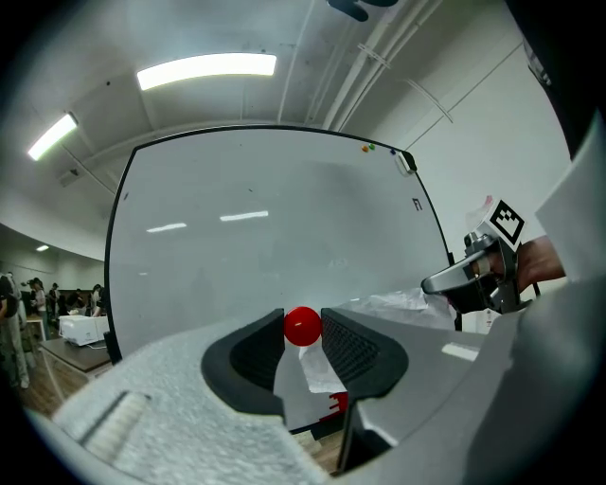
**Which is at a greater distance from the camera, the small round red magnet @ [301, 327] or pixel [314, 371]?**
The more distant is pixel [314, 371].

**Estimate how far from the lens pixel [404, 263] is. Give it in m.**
About 0.399 metres from the camera.

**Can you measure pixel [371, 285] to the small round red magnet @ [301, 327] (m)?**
It's about 0.314 metres.

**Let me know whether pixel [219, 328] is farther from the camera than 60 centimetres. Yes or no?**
No.

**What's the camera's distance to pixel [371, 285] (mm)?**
I'd estimate 346 millimetres.

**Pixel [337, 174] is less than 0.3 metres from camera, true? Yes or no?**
No.

